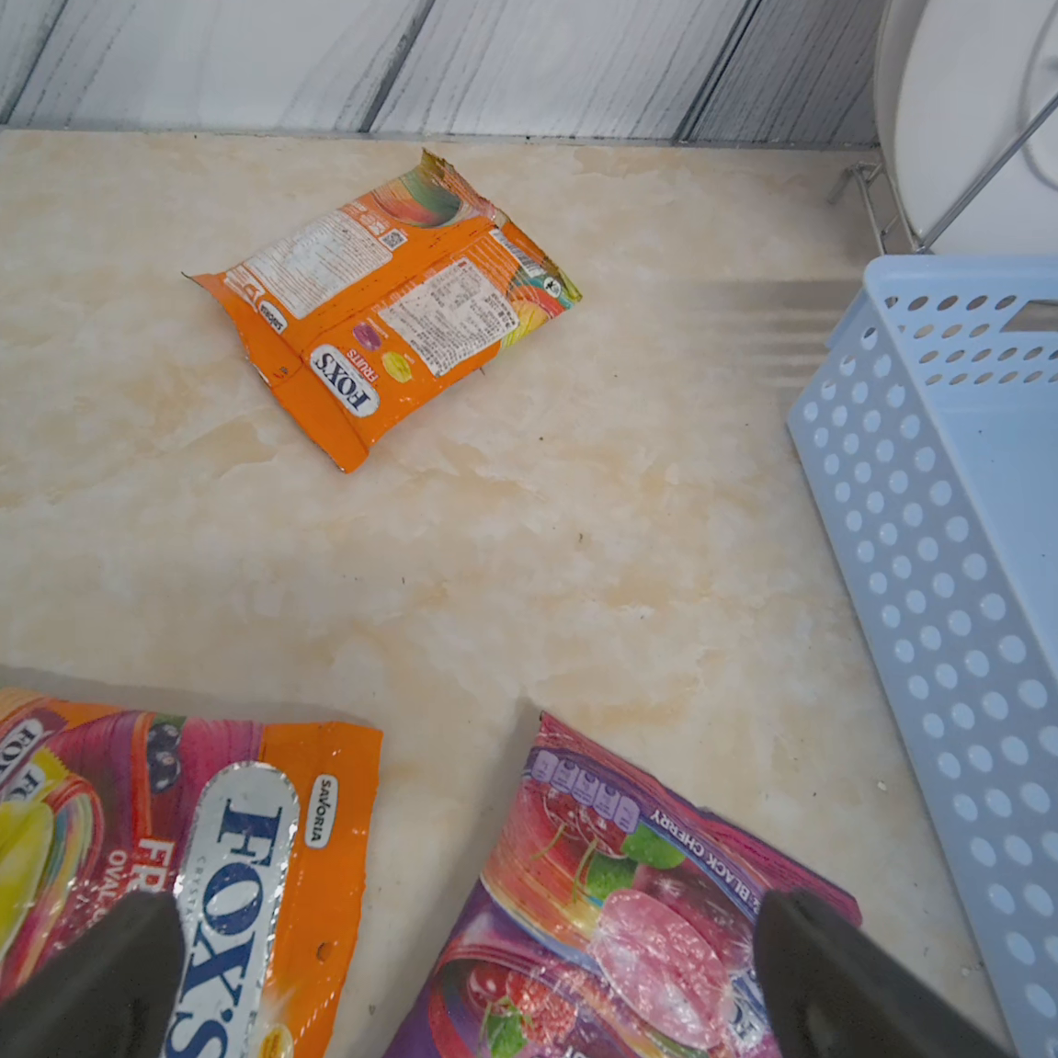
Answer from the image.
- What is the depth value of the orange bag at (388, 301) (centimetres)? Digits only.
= 31.0
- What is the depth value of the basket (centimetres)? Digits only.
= 33.2
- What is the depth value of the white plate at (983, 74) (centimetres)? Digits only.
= 27.0
